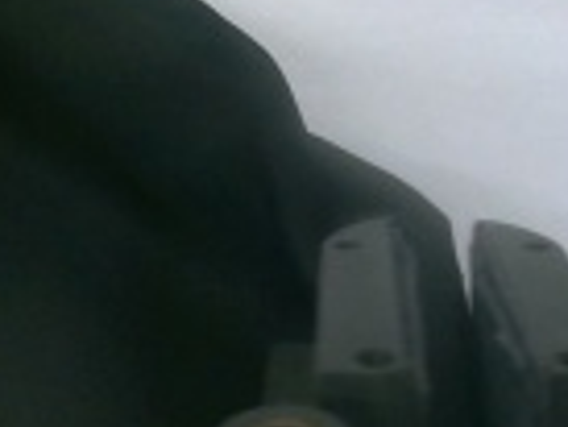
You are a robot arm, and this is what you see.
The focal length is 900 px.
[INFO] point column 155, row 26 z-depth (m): 0.166
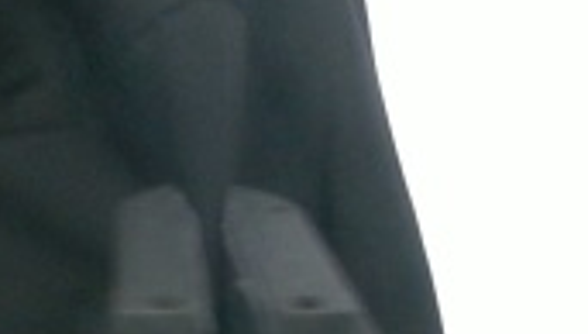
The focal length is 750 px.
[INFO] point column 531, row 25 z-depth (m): 0.188
